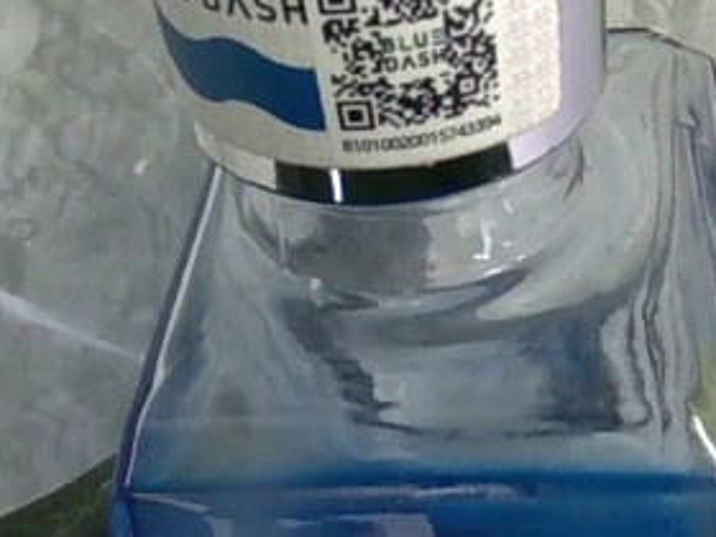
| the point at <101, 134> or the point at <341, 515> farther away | The point at <101, 134>. |
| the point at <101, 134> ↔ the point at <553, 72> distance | 4.9 in. |
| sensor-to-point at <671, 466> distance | 3.6 in. |
